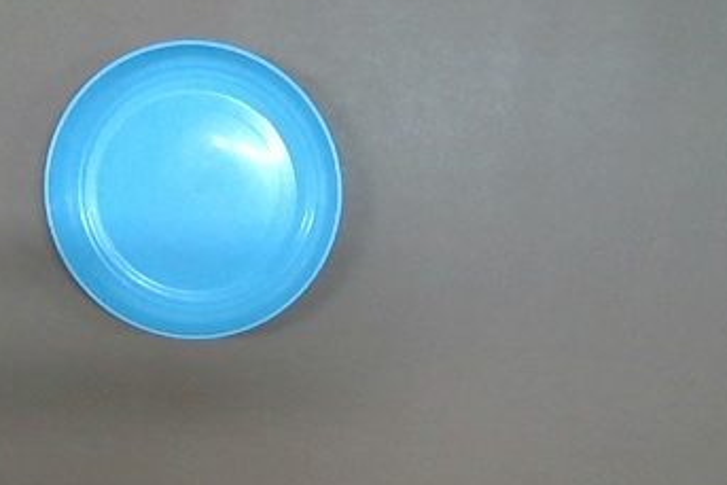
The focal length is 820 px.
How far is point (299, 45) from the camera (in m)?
0.552
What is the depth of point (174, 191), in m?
0.563
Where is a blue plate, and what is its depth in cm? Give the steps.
Pixel: (191, 178)
Endpoints: (45, 189), (342, 189)
Size in the image = 342 - 45 = 297 px
Real size ≈ 19.7 cm
Depth = focal length · real size / size in the image = 820 · 19.7 / 297 = 54.4 cm
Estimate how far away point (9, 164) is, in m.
0.564
